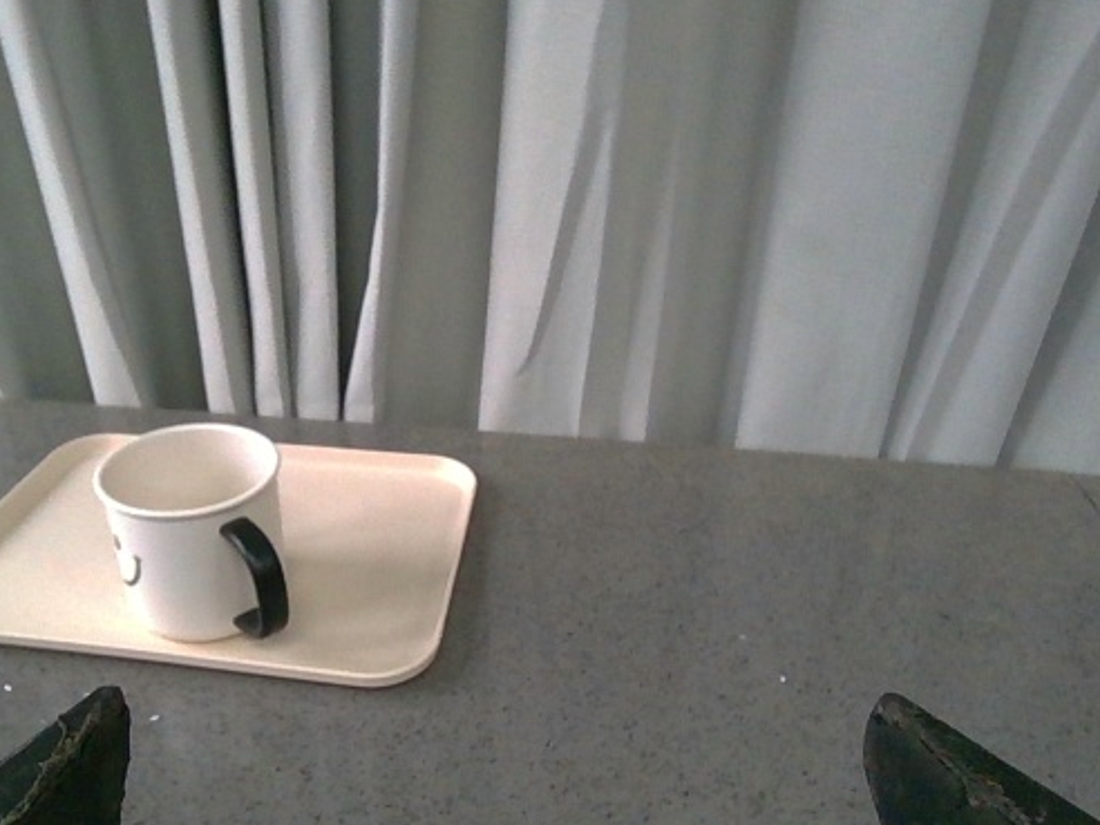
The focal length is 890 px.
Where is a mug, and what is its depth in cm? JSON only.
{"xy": [168, 484], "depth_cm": 50.5}
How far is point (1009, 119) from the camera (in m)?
0.492
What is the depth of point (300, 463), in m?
0.639
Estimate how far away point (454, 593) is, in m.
0.508
